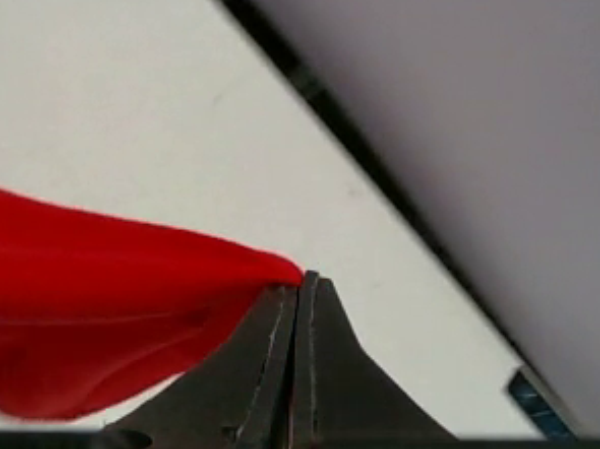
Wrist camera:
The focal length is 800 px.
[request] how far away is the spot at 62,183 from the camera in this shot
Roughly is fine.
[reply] Roughly 54 cm
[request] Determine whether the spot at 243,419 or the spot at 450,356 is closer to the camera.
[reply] The spot at 243,419
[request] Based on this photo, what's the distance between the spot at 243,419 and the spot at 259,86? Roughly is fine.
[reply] Roughly 59 cm
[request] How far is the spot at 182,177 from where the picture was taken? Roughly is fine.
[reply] Roughly 59 cm
